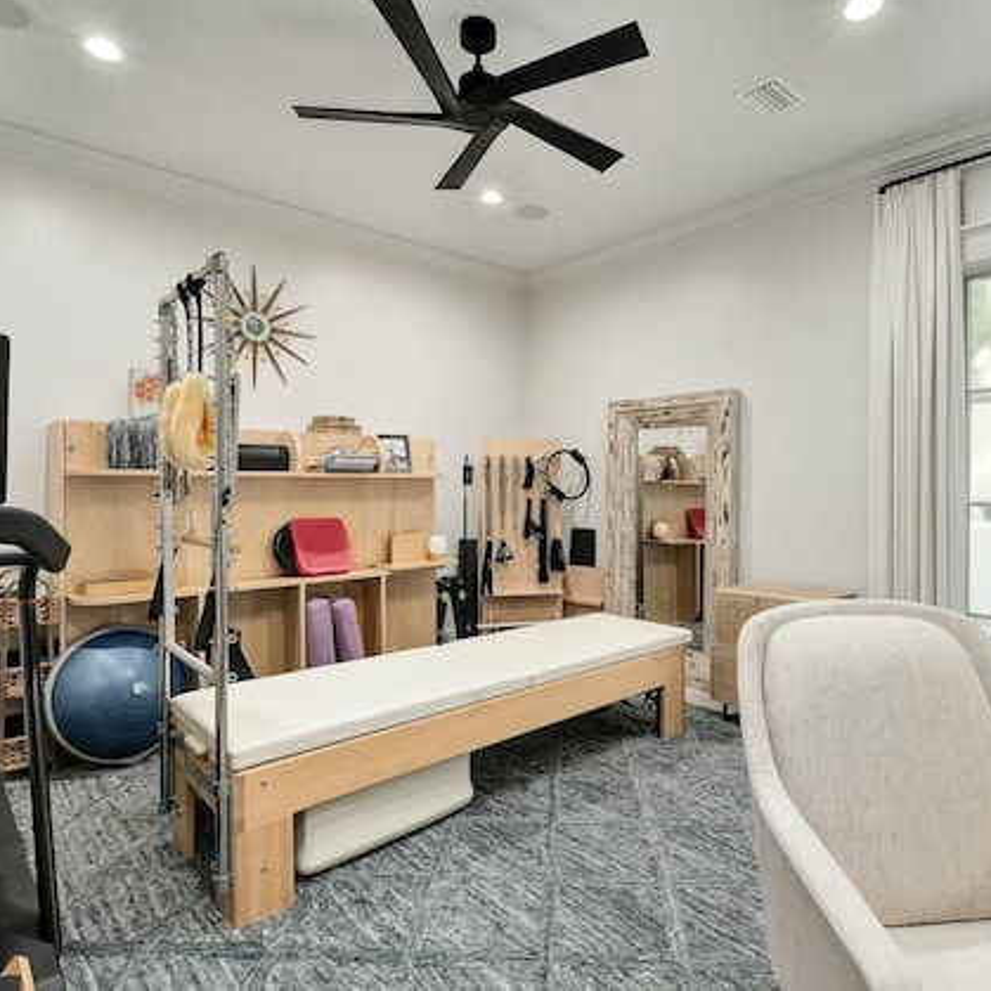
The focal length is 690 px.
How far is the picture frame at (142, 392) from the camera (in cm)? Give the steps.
Edges: (144, 368), (144, 416)
Real size: about 26.2 cm
Apparent size = 416 - 368 = 48 px
Depth = focal length * real size / apparent size = 690 * 26.2 / 48 = 376.6 cm
